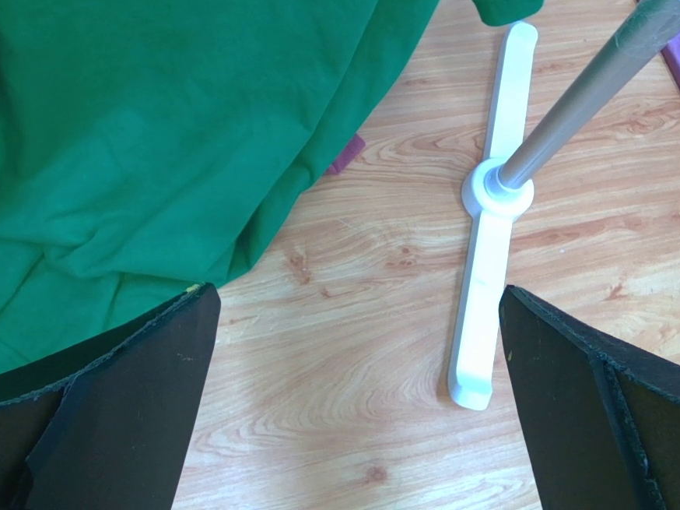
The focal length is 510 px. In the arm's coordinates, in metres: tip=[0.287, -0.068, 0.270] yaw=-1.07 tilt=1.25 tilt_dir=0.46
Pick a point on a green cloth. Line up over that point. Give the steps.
Green cloth: pixel (117, 94)
Where the gripper would land: (316, 378)
Gap right in the picture ≈ -0.131 m
Gap up in the picture ≈ 0.147 m
Picture right, in the arm's axes = (cos(yaw), sin(yaw)) = (cos(-1.07), sin(-1.07)) = (0.480, -0.877)
Picture up, in the arm's axes = (-sin(yaw), cos(yaw)) = (0.877, 0.480)
Move = gap right × picture right + gap up × picture up = -0.131 × (0.480, -0.877) + 0.147 × (0.877, 0.480) = (0.066, 0.185) m
Goal = tip + move = (0.287, -0.068) + (0.066, 0.185) = (0.353, 0.117) m
Distance to move = √(0.066² + 0.185²) = 0.196 m
Already lined up (within 0.02 m)? 0.196 ≥ 0.02, so no
